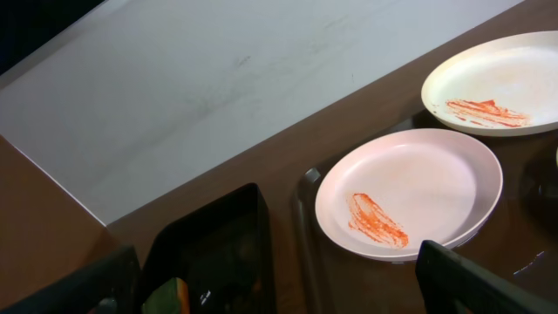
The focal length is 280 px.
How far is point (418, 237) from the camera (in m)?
0.265
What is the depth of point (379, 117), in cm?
47.2
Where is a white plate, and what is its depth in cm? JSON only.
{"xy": [425, 170], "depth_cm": 32.5}
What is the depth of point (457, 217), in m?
0.261
